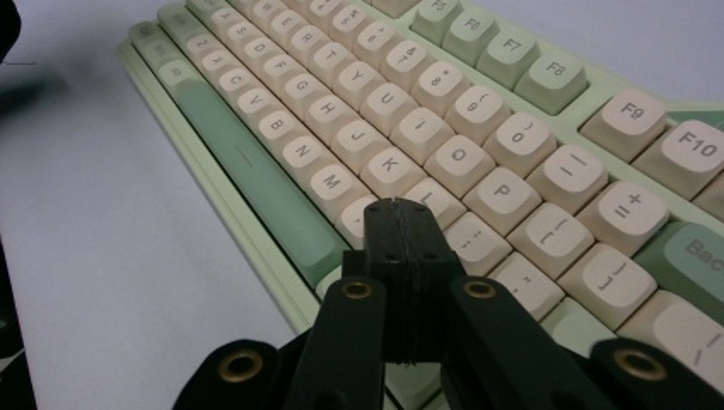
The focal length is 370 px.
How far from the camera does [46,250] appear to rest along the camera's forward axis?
0.17 meters

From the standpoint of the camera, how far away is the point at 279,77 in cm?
16.2

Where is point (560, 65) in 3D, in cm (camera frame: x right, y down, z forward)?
(6.9, -4.8, 12.8)

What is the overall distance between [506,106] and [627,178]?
44mm

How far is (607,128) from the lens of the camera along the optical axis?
117mm

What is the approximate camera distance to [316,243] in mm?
122

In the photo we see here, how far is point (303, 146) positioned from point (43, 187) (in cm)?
15.7

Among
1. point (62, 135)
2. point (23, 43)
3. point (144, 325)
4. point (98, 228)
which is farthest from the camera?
point (23, 43)

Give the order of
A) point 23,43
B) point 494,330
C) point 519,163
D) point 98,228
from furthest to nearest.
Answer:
point 23,43, point 98,228, point 519,163, point 494,330

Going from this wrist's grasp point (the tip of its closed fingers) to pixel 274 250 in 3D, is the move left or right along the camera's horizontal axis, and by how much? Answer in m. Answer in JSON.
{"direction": "left", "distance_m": 0.039}

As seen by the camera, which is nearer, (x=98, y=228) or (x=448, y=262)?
(x=448, y=262)

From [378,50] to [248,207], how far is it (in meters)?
0.08

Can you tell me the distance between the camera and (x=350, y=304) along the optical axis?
65mm

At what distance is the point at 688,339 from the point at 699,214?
0.04 m

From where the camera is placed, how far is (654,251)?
10.0 cm

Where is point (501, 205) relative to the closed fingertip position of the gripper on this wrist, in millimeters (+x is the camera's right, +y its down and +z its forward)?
(35, -6, 3)

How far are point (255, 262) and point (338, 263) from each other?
3.2 centimetres

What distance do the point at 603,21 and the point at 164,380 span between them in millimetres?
257

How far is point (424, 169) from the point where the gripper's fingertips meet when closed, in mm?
32

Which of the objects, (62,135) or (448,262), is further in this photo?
(62,135)

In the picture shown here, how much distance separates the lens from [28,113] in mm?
229

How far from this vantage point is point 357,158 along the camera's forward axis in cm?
13.5

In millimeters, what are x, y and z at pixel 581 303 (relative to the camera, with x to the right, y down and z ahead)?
(61, 27, 102)

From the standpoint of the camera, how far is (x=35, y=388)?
5.60 inches

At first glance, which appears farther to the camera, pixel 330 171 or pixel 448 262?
pixel 330 171

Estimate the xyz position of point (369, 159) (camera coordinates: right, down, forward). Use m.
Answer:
(0.003, -0.016, 0.134)

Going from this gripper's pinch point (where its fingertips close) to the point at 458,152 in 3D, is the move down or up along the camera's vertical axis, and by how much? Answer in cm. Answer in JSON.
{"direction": "up", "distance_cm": 2.4}
